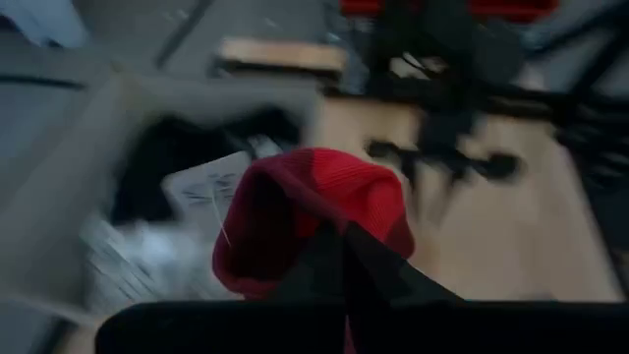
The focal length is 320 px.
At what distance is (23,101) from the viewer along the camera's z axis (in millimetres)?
2002

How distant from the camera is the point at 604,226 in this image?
0.493m

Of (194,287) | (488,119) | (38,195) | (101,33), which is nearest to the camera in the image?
(194,287)

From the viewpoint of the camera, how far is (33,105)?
6.484ft

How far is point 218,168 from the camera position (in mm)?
331

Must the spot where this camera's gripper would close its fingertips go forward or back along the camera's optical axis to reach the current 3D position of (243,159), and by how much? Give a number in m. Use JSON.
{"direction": "forward", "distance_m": 0.234}

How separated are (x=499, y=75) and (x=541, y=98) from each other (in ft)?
1.414

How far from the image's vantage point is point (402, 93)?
26.34 inches

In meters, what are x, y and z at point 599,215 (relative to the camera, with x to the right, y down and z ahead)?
(0.453, 0.058, 0.506)

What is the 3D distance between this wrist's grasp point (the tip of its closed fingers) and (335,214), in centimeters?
0.8

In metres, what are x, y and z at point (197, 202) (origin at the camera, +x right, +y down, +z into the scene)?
(-0.117, 0.022, 0.309)

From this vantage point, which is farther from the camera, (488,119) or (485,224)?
(488,119)

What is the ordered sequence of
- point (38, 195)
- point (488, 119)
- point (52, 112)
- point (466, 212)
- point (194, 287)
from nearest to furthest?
point (194, 287) < point (38, 195) < point (466, 212) < point (488, 119) < point (52, 112)

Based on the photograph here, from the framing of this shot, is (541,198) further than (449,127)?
Yes

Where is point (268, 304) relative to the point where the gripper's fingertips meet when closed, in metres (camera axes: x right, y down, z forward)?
(-0.016, -0.005, -0.074)

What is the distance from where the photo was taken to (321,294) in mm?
60

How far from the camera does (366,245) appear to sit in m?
0.084

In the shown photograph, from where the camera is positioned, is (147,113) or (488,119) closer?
(147,113)

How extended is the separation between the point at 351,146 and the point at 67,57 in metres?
2.630

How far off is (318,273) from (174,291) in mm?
242

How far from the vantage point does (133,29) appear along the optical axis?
2475mm

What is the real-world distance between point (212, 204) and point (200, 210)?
0.012 metres

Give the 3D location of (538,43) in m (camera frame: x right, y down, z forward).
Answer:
(0.391, -0.241, 0.556)

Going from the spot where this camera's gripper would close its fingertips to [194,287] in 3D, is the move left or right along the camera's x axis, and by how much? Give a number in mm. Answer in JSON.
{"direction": "left", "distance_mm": 113}

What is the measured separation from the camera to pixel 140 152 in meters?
0.401

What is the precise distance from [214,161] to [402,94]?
46.6 centimetres

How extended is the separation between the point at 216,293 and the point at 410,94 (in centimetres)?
56.1
